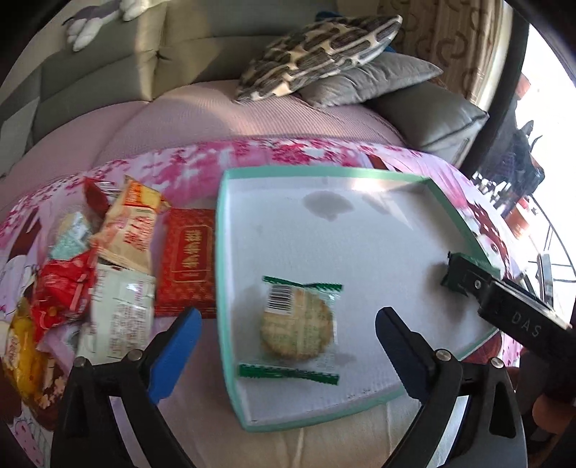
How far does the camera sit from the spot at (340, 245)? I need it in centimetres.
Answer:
20.8
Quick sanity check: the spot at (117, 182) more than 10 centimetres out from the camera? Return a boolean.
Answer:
True
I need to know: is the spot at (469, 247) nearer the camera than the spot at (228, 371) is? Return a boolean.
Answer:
False
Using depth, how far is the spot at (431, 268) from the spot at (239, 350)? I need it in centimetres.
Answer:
20.7
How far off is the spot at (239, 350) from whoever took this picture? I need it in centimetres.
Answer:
14.0
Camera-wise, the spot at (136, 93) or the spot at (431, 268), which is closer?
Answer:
spot at (431, 268)
